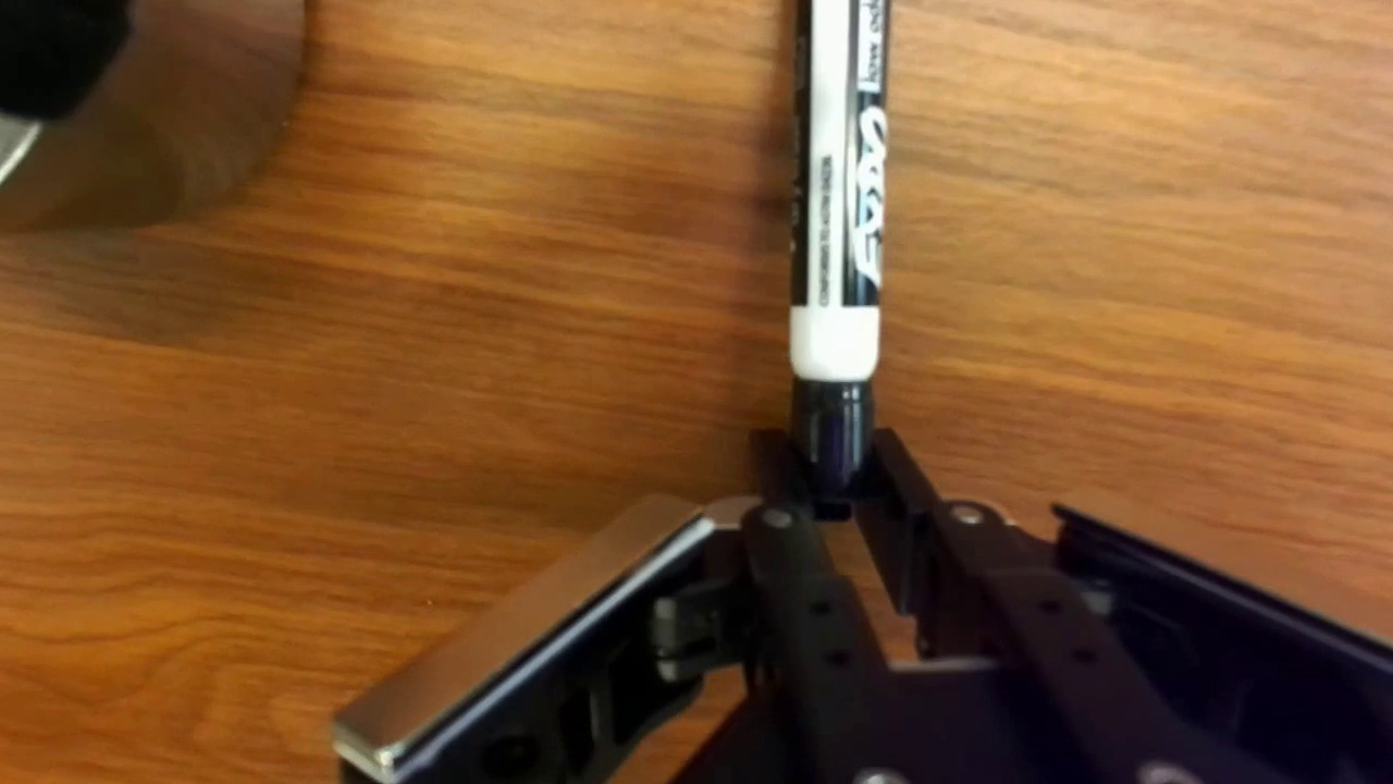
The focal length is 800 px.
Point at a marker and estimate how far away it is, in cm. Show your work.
Pixel: (843, 290)
Endpoints: (793, 245), (881, 247)
Size in pixels = sqrt((881 - 793)^2 + (247 - 245)^2) = 88 px
True size: about 1.6 cm
Distance from the camera = focal length * true size / size in pixels = 800 * 1.6 / 88 = 14.5 cm
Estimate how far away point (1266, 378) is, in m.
0.181
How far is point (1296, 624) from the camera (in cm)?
10.2
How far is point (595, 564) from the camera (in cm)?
11.5
